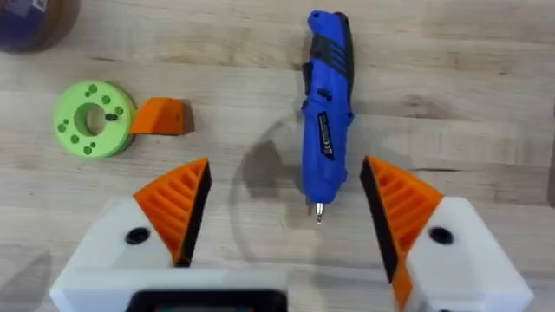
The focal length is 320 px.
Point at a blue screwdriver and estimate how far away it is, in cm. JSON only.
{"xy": [325, 113], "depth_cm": 32.4}
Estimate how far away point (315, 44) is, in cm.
33.3
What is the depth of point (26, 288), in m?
0.385
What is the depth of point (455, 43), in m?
0.359
